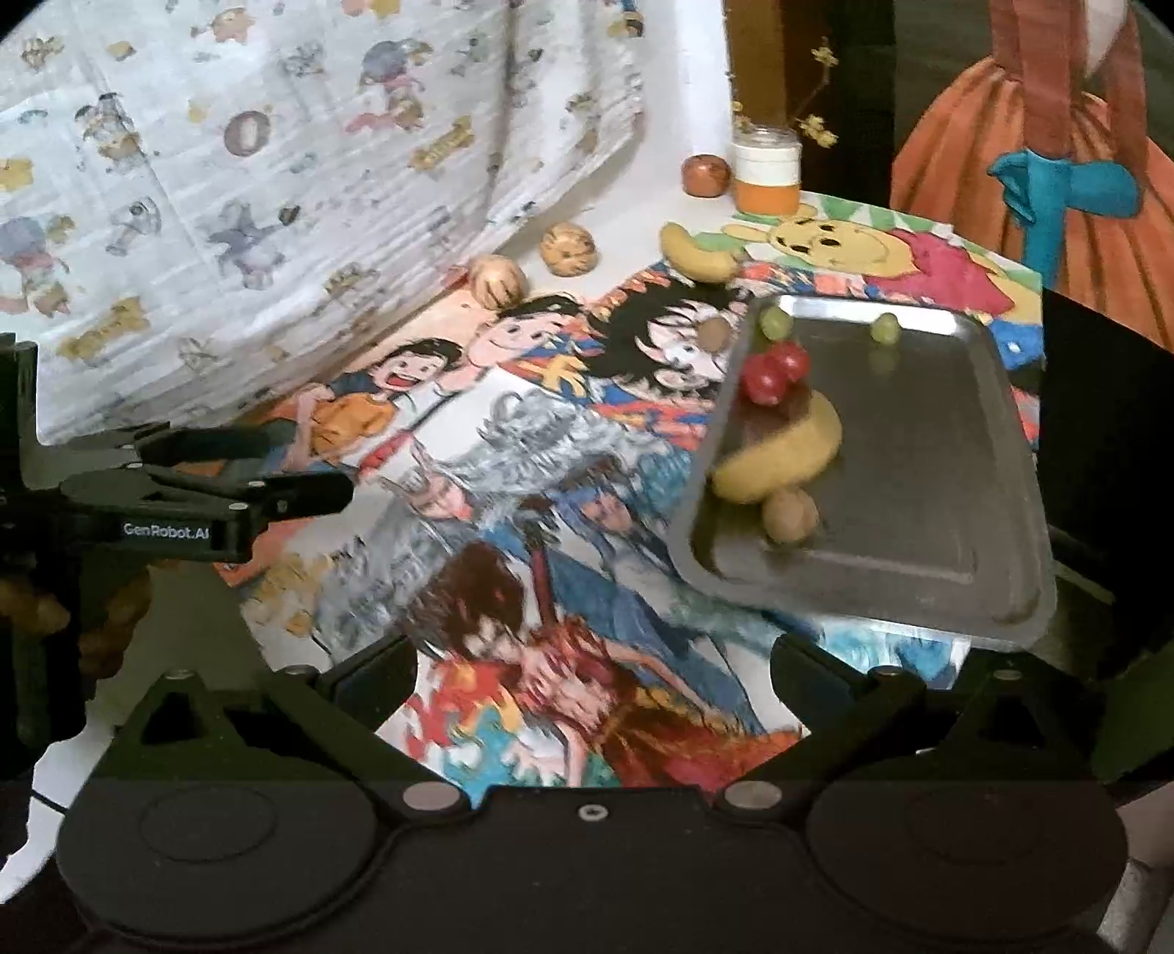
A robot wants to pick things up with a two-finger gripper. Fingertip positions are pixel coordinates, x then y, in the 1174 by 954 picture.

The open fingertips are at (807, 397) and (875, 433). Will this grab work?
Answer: No

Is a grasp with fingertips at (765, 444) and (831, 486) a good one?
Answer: Yes

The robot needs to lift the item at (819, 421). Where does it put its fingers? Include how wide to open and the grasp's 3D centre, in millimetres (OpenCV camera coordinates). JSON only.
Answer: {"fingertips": [[761, 429], [858, 486]], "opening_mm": 68, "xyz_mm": [121, -28, 293]}

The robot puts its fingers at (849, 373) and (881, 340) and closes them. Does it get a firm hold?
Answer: No

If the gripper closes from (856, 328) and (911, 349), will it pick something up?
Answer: Yes

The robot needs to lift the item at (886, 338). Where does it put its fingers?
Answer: [[858, 338], [904, 333]]

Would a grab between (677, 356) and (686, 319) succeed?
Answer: No

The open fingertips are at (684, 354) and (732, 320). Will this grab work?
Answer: Yes

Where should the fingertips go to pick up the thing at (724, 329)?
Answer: [[682, 335], [749, 341]]

